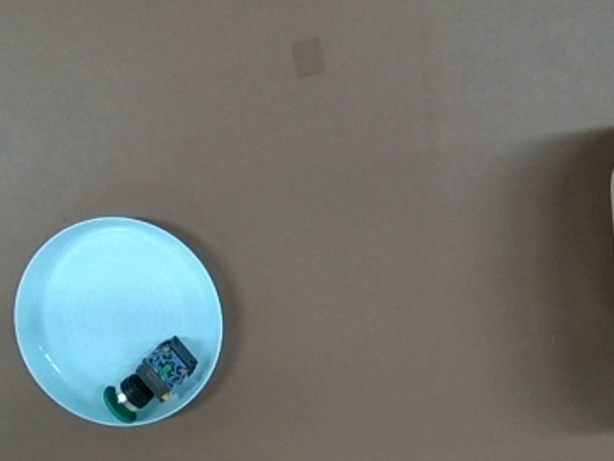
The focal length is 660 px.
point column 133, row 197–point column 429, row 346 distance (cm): 29
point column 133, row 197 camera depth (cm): 57
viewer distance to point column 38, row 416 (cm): 59
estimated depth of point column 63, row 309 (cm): 58
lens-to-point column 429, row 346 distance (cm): 57
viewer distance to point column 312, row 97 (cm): 55
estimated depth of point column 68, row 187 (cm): 57
